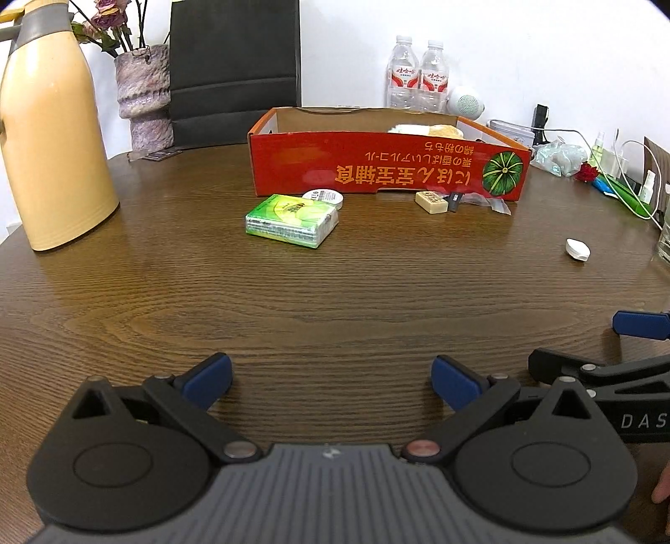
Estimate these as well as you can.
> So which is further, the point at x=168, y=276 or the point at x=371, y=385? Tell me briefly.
Probably the point at x=168, y=276.
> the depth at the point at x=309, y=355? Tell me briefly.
Estimated at 16.4 cm.
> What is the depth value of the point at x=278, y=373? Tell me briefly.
Maybe 15.4 cm.
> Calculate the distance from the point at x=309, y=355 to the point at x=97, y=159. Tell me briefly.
roughly 33.3 cm
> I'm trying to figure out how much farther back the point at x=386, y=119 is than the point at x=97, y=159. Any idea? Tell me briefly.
Close to 21.5 cm.
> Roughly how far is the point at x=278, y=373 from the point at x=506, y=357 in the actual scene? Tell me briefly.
It comes to 13.0 cm.
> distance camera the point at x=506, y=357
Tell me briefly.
Approximately 16.0 cm.
